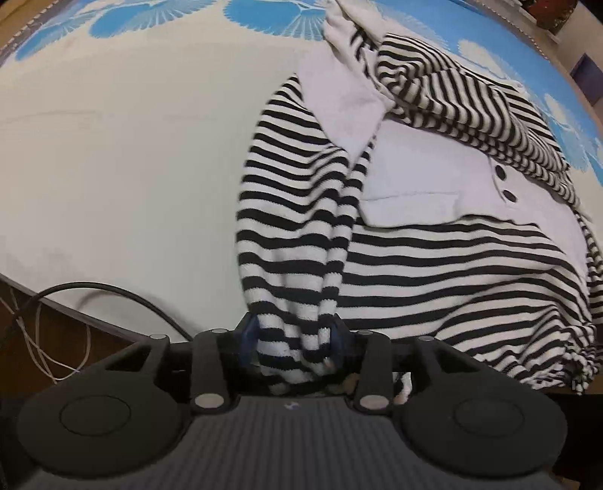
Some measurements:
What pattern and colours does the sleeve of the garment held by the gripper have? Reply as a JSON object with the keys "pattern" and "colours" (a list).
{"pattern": "stripes", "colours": ["black", "white"]}

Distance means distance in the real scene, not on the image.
distance from the spot at pixel (175, 328) to the spot at pixel (274, 86)?
24.4 centimetres

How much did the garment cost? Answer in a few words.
Can't tell from the photo.

Distance from the spot at pixel (363, 110) to the spot at pixel (485, 234)?
16.0 centimetres

The spot at (112, 150) from the spot at pixel (250, 128), distance?
13.2 centimetres

Based on this photo, what's the distance between the spot at pixel (88, 118) and the spot at pixel (492, 238)?
42.0 centimetres

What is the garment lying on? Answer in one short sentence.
The garment is lying on a white surface with blue floral designs.

